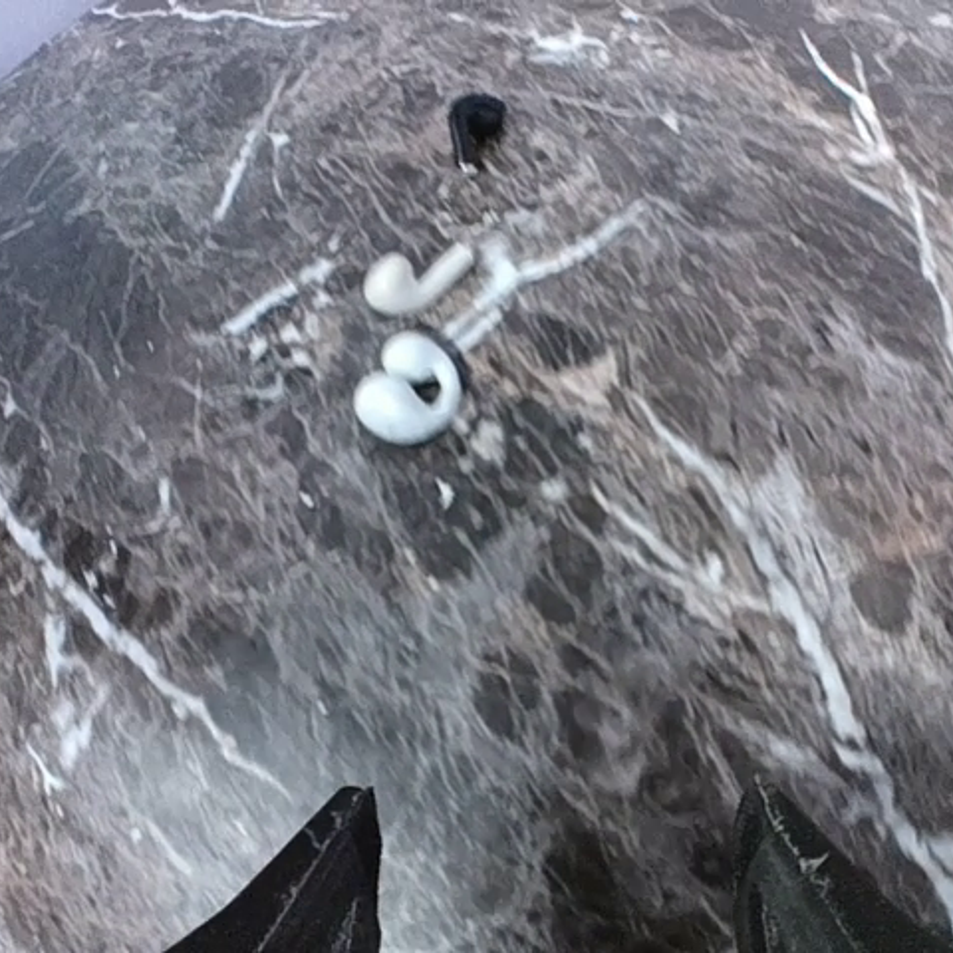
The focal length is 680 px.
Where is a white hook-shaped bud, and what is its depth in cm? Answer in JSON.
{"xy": [390, 408], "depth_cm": 15.5}
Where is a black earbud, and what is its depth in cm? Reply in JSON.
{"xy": [479, 114], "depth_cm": 19.4}
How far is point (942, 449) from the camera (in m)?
0.147
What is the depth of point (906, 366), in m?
0.156
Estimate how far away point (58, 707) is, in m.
0.144
